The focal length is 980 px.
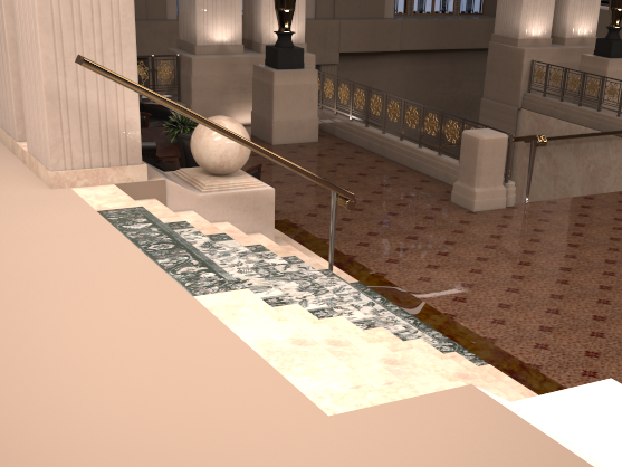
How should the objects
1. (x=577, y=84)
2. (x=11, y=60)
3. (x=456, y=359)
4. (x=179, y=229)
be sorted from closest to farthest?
(x=456, y=359) < (x=179, y=229) < (x=11, y=60) < (x=577, y=84)

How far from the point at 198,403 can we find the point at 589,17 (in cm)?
1523

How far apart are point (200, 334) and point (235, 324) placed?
220 millimetres

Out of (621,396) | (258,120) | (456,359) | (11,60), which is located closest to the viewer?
(621,396)

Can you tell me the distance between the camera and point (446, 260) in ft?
30.5

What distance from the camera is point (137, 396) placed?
4.31 meters

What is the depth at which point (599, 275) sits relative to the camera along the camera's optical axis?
903cm

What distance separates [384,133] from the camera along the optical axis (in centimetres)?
1346

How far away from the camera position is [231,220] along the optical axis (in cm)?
827

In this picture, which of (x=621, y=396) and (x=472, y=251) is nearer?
(x=621, y=396)

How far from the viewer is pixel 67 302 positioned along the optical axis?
5.36 m

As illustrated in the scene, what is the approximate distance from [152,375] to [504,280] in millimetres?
4947

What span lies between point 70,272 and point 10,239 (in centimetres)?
75

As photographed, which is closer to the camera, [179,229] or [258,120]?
[179,229]

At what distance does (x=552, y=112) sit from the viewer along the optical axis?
16.6 metres

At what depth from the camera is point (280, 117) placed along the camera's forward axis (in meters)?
13.7

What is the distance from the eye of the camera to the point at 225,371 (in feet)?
15.0

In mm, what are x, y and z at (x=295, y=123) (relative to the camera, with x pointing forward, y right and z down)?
(13827, -204, -1468)

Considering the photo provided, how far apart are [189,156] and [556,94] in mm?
9417

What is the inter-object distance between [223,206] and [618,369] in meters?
3.39

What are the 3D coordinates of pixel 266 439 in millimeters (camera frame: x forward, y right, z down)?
(3963, -185, 838)

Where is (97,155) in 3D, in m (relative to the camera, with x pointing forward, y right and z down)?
(7.63, -1.59, -0.56)

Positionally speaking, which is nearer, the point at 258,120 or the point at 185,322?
the point at 185,322
